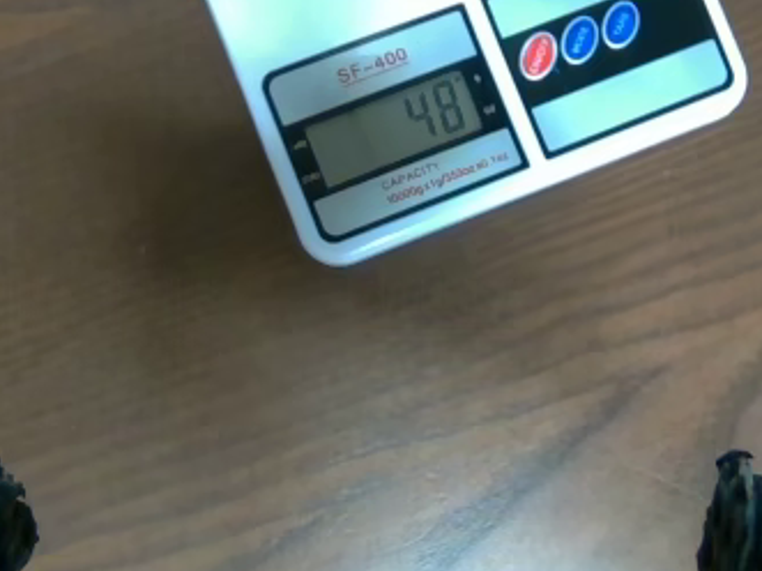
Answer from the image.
How far is the scale at <482, 40> from the display at <420, 116>? Answer in centimeters. Digits only. -> 3.2
Quick question, how long is the display at <420, 116>? Answer in centimeters. Digits only. -> 5.1
Can I get the width of the display at <420, 116>? Answer in centimeters. Digits only. -> 2.0
